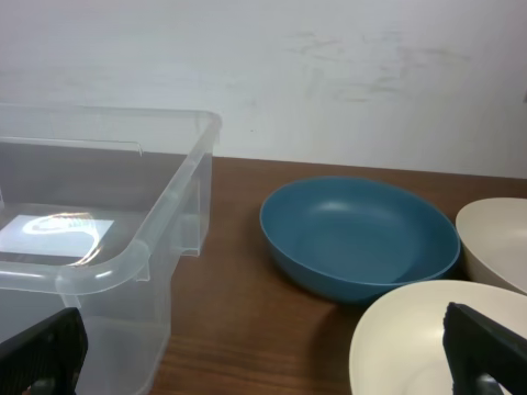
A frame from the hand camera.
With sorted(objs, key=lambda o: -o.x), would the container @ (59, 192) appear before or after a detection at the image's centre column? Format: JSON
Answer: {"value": "after"}
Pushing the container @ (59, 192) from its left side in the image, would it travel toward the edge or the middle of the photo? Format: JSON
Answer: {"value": "the middle"}
